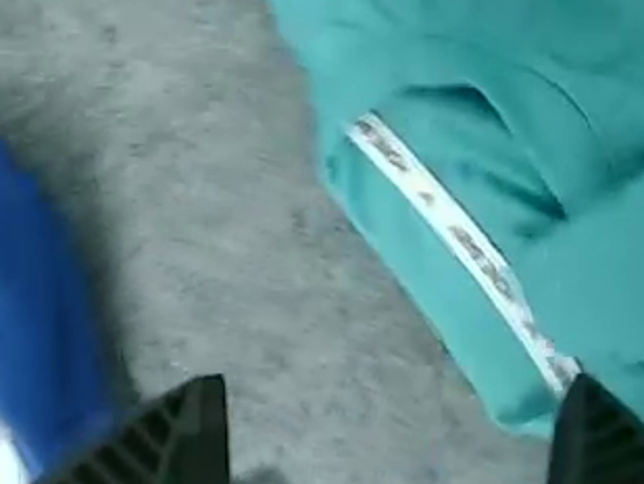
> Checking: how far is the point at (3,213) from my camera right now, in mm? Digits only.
249
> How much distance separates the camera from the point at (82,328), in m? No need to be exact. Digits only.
0.28
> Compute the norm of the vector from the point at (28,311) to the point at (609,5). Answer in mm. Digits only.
179
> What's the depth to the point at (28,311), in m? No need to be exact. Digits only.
0.24
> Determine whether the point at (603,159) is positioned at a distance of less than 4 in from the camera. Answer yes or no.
no
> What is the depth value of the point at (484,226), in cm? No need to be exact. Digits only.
26
